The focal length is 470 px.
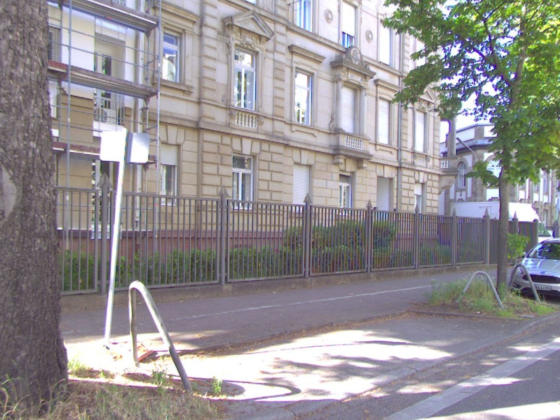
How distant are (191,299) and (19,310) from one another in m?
2.87

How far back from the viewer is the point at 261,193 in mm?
17924

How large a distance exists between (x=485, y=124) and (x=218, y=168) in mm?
26933

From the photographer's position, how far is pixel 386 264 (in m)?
14.3

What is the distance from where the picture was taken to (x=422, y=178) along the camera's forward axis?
84.9 feet

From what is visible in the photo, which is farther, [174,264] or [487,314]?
[174,264]

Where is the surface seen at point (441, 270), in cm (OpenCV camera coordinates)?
(538, 195, 1556)

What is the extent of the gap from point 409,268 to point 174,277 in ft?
26.4

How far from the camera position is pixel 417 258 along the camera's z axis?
14.9m

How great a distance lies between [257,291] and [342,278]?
3.06 m

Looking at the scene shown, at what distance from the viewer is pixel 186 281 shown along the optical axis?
30.0 feet

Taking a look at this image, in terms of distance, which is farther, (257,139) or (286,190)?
(286,190)

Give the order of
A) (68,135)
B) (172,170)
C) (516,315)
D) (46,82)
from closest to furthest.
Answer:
1. (46,82)
2. (516,315)
3. (68,135)
4. (172,170)

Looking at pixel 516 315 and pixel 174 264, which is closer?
pixel 516 315

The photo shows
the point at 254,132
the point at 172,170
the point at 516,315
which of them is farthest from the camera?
the point at 254,132

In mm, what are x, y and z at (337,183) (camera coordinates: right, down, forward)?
(2595, -1136, 21225)

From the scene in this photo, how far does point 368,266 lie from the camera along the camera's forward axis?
43.1 ft

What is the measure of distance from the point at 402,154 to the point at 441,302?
16.6m

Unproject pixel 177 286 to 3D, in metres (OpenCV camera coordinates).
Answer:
(-2.22, 1.58, 9.95)

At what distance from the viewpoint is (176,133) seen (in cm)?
1564

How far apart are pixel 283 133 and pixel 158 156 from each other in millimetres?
5582

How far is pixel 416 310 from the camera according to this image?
8825mm

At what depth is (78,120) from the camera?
13.5 metres
